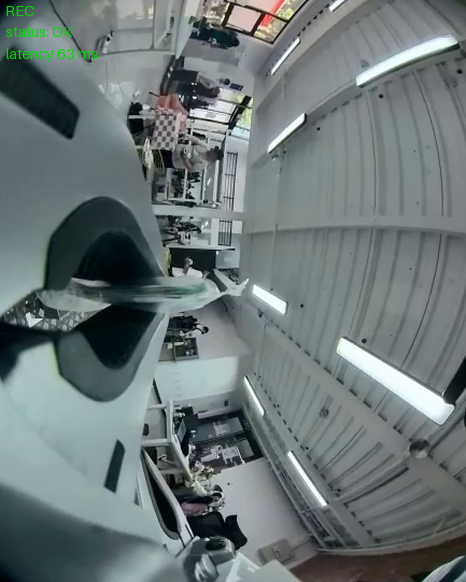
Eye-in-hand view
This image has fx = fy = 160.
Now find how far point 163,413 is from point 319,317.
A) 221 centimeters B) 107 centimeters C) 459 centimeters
C

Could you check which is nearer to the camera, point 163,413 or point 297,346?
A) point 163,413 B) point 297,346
B

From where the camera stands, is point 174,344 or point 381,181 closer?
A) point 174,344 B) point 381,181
B

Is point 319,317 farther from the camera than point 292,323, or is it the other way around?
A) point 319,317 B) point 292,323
B

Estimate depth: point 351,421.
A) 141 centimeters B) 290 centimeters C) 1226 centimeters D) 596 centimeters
A

